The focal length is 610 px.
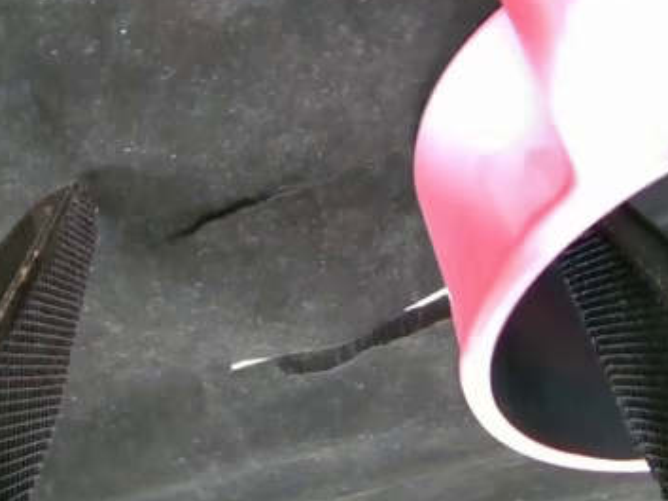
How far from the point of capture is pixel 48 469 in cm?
19.6

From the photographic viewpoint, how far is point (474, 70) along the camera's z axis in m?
0.106

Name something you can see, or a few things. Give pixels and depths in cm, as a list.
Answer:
- pan wall (566, 167): 7.3 cm

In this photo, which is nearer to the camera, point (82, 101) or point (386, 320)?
point (82, 101)

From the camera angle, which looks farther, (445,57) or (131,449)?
(131,449)

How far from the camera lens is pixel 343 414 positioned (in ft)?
0.636

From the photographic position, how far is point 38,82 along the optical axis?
103 millimetres

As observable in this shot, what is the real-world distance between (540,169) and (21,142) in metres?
0.092

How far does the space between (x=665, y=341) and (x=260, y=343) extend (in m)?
0.099

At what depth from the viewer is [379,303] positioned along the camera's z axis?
0.159 metres

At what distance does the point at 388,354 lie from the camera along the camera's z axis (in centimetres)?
17.5

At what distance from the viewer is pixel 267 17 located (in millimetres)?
101

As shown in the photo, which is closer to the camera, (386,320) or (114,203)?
(114,203)

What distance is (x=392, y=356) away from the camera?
0.176m

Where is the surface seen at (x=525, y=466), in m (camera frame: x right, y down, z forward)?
(0.069, 0.079, 0.236)

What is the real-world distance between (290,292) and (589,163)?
9.4 cm

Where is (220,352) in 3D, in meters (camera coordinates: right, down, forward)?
(-0.031, 0.028, 0.165)

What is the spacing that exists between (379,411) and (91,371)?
8.7 centimetres
